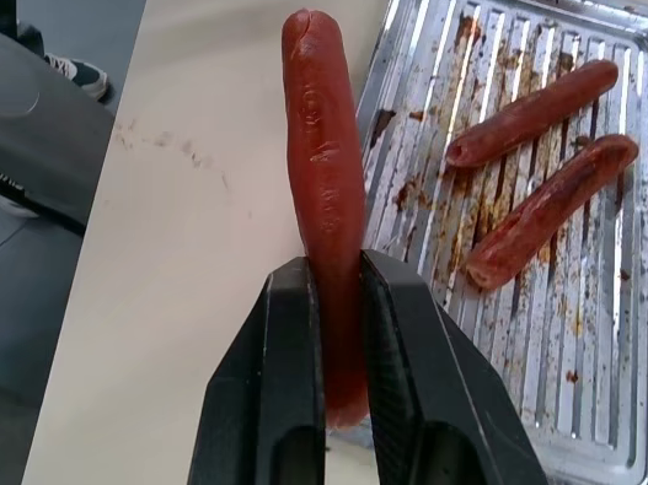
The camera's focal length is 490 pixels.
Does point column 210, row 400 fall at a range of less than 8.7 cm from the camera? Yes.
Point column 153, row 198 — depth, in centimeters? 19.0
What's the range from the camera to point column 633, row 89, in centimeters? 22.6
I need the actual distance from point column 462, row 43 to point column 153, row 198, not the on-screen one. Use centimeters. 16.0
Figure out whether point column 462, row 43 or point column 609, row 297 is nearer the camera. point column 609, row 297
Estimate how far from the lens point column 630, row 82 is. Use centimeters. 22.8
